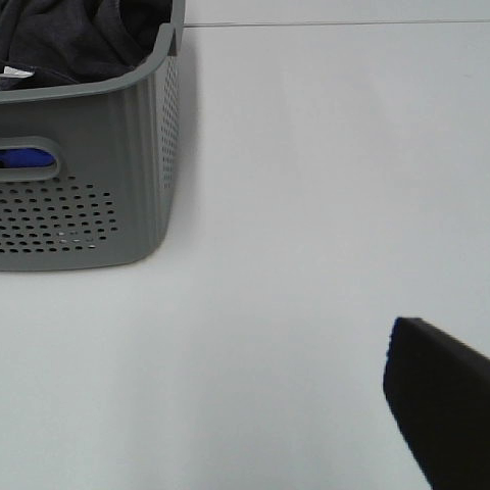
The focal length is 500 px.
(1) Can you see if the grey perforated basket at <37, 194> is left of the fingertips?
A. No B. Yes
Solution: B
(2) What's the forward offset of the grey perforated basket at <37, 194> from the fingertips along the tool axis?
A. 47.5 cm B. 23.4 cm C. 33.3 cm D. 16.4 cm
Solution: B
